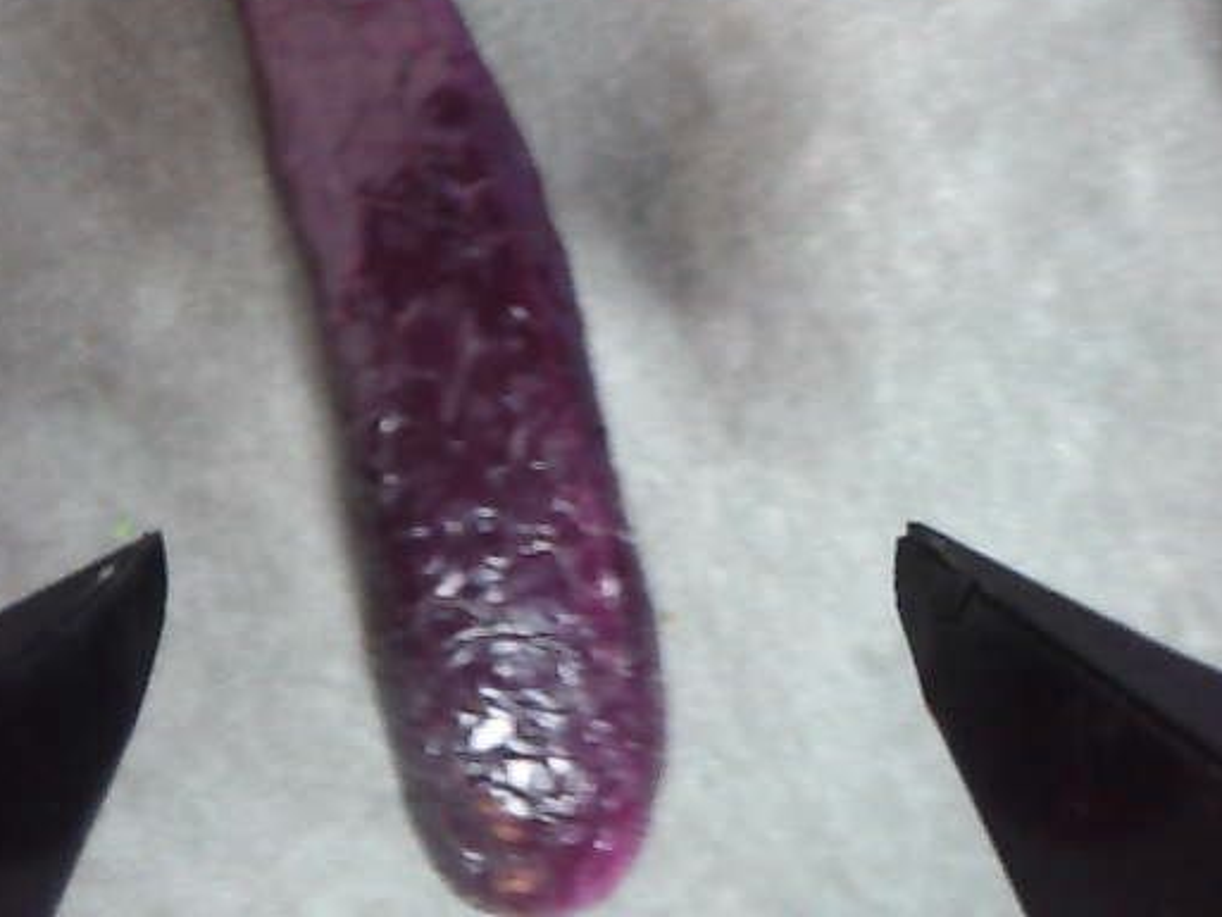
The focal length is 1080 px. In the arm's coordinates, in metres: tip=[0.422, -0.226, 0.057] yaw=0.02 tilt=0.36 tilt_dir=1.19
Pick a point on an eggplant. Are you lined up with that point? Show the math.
Eggplant: at (470, 468)
Spot straight below the gripper: (523, 547)
Error right in the image: about -0.007 m
Error up in the image: about 0.011 m
Image right, in the arm's axes = (cos(yaw), sin(yaw)) = (cos(0.02), sin(0.02)) = (1.000, 0.020)
Image up, in the arm's axes = (-sin(yaw), cos(yaw)) = (-0.020, 1.000)
Move = error right * image right + error up * image up = -0.007 * (1.000, 0.020) + 0.011 * (-0.020, 1.000) = (-0.007, 0.011) m
Goal = tip + move = (0.422, -0.226) + (-0.007, 0.011) = (0.415, -0.215) m
Distance to move = sqrt((-0.007)^2 + 0.011^2) = 0.013 m
Lined up (within 0.02 m)? 0.013 < 0.02, so yes
